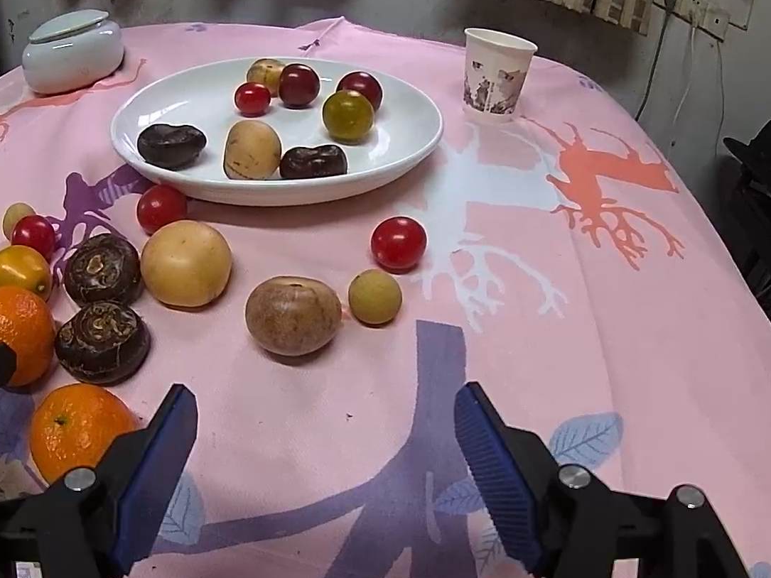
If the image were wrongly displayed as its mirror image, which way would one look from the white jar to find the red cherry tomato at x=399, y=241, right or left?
Left
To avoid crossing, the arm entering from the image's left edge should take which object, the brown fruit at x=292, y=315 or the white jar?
The white jar
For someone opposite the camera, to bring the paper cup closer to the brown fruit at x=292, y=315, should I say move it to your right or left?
Right
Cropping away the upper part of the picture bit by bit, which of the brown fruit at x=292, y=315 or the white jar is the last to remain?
The brown fruit
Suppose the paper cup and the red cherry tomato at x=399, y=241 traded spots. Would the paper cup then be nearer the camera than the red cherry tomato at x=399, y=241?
Yes
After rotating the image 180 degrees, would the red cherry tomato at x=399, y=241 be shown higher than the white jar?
Yes
